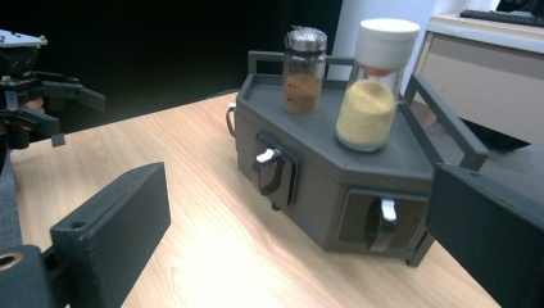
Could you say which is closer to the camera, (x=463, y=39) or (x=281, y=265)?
(x=281, y=265)

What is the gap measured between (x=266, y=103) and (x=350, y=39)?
152.8 cm

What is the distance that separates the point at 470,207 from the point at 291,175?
0.290 meters

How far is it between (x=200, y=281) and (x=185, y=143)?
34.4 cm

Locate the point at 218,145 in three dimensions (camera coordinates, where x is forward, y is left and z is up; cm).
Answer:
(61.6, 11.6, 1.8)

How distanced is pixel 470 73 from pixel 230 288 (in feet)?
5.272

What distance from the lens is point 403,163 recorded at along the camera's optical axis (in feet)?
1.172

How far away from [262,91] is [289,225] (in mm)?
242

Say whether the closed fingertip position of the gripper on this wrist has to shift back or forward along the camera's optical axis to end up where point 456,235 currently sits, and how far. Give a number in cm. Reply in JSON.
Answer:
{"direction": "back", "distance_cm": 2.8}

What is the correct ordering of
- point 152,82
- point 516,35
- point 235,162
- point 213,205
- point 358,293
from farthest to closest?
point 516,35, point 152,82, point 235,162, point 213,205, point 358,293

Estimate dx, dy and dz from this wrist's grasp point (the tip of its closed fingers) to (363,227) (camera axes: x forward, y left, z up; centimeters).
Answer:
(22.8, -10.4, -8.4)

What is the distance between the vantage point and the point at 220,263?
1.207 ft

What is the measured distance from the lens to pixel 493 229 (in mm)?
72

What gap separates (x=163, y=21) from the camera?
0.930 meters

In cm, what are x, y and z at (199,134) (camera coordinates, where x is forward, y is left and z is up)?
(65.4, 16.9, 4.6)

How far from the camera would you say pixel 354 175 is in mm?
311

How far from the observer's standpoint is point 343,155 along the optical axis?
0.360 m

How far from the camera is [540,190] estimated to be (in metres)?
1.620

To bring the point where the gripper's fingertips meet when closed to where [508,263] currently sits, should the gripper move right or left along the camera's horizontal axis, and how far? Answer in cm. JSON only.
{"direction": "right", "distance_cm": 4.9}

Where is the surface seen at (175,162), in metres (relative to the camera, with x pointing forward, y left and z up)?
(0.553, 0.191, -0.017)

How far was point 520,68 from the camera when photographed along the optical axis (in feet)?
4.100

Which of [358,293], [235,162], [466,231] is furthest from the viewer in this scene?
[235,162]

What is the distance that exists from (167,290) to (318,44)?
0.382 m

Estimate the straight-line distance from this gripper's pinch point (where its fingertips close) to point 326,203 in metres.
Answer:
0.248

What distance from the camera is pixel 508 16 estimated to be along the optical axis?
1.300m

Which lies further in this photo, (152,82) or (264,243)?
(152,82)
